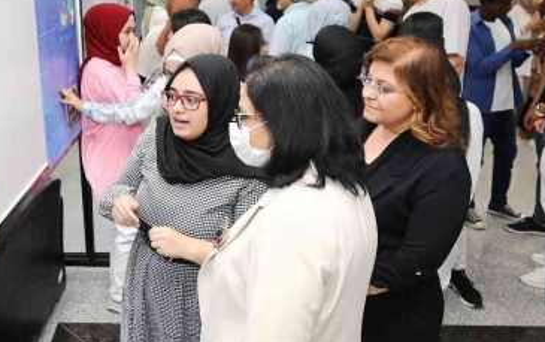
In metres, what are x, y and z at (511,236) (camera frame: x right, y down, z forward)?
(1.52, 0.42, 4.01)

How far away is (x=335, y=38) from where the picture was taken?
2566mm

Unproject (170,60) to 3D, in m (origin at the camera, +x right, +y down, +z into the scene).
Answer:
(-0.42, -0.46, 2.75)

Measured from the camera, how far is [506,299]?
3.26m

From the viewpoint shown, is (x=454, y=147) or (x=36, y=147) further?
(x=36, y=147)

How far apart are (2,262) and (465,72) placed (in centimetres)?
277

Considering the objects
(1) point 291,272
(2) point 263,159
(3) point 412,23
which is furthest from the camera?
(3) point 412,23

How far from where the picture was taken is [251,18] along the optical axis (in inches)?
177

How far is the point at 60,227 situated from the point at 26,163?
83 centimetres

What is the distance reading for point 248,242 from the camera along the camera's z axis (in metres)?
1.14

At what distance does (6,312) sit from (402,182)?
1.51 m

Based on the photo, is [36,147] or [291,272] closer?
[291,272]

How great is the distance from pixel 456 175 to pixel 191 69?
2.41 feet

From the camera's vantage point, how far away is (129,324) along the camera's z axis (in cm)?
183

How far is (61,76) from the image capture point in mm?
2799

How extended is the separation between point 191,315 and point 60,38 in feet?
4.98

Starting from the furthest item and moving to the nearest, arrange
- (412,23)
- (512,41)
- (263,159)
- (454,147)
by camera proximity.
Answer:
(512,41) > (412,23) > (454,147) > (263,159)

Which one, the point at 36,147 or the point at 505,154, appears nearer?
the point at 36,147

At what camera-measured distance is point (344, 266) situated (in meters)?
1.11

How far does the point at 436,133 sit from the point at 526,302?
191 centimetres

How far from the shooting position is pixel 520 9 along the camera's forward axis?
4782mm

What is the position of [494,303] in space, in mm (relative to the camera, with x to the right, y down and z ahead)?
(1139, 680, 3212)

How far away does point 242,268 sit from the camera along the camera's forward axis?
45.4 inches
